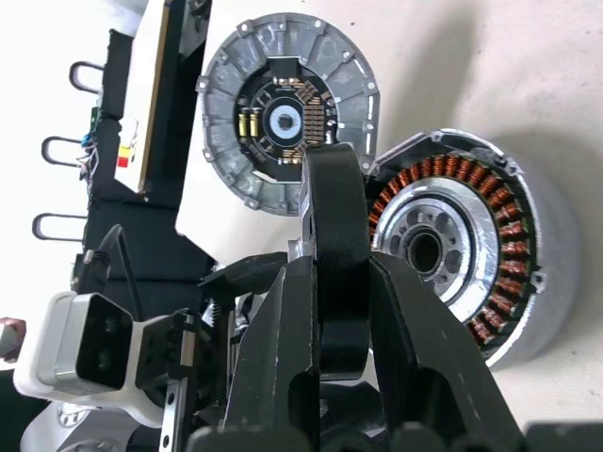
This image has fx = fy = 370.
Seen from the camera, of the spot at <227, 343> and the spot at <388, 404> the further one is the spot at <227, 343>.
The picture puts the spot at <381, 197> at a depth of 7.2 inches.
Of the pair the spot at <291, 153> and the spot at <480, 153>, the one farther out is the spot at <291, 153>.
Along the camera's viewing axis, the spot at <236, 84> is 6.8 inches out.
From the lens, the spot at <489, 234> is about 5.6 inches away.
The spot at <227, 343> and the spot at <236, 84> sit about 5.6 inches from each other.
